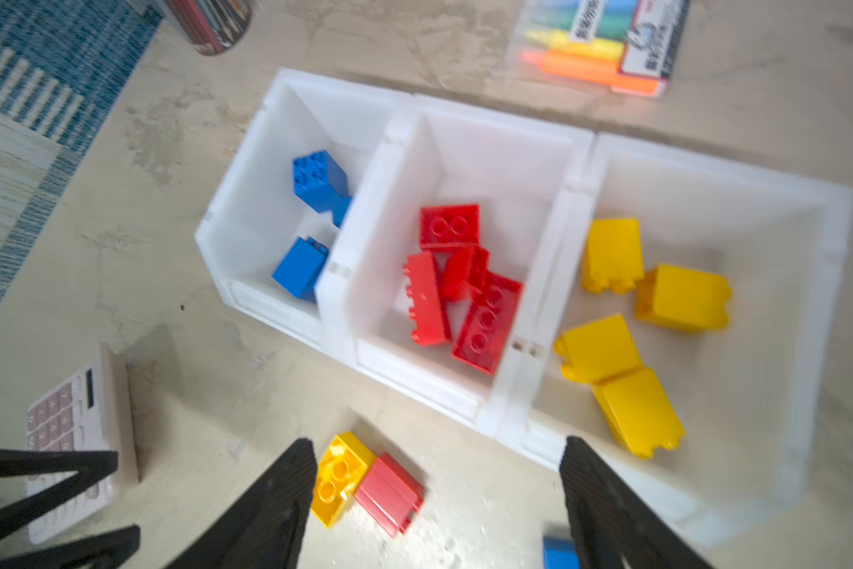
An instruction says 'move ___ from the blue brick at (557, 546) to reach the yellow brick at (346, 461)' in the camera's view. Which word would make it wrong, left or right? right
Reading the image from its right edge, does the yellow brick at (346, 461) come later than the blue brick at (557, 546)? yes
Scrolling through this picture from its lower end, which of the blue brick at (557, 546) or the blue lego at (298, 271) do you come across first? the blue brick
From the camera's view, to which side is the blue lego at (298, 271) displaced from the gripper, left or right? left
